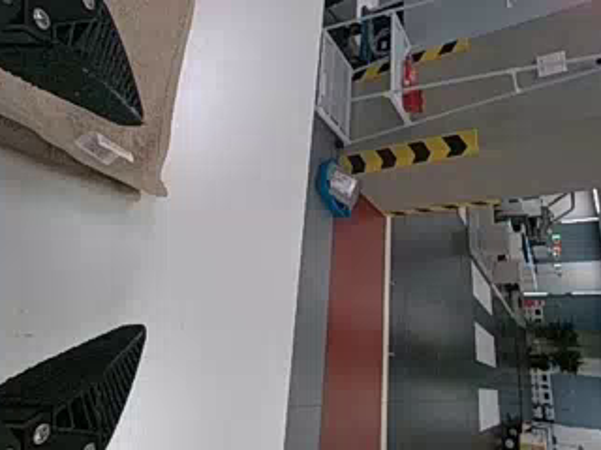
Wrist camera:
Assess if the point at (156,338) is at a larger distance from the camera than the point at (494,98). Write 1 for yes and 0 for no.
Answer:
0
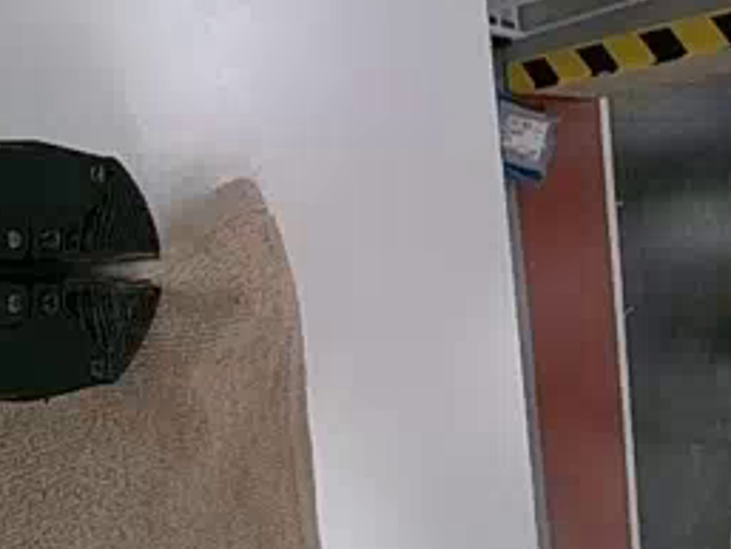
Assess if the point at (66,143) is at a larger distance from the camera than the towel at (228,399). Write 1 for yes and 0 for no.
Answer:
0
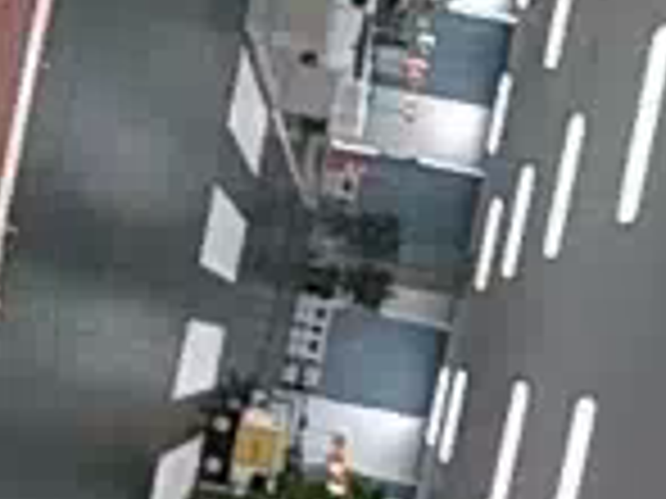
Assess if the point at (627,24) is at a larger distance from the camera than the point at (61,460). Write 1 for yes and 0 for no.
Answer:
1
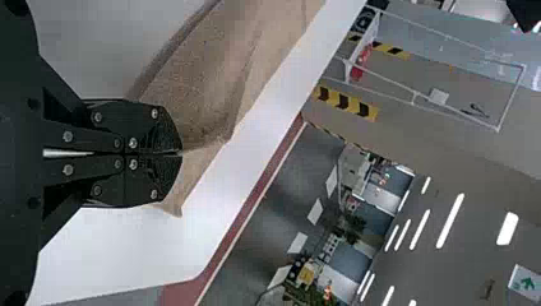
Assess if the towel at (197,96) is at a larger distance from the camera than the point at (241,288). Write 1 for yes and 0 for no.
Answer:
0
